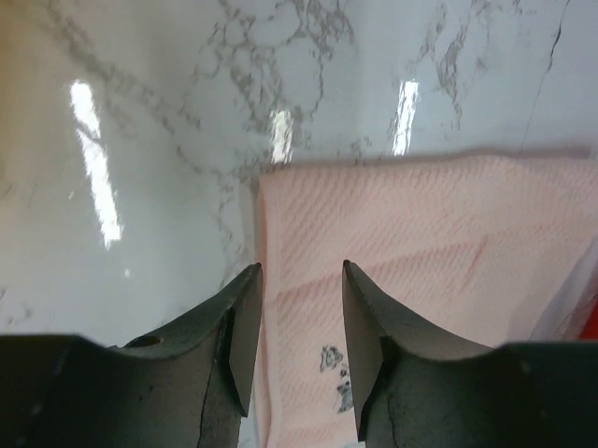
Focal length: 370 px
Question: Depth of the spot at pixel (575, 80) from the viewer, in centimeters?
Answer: 22.9 cm

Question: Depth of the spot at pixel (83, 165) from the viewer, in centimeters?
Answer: 15.7 cm

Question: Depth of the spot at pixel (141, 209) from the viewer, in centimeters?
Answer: 17.4 cm

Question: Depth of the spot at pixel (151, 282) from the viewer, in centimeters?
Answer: 19.3 cm

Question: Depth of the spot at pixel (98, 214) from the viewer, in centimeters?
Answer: 16.8 cm

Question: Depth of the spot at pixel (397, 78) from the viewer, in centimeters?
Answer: 18.8 cm

